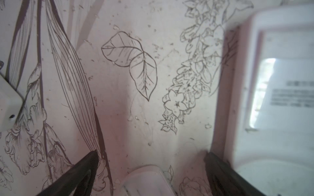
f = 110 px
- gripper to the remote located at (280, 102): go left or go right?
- right
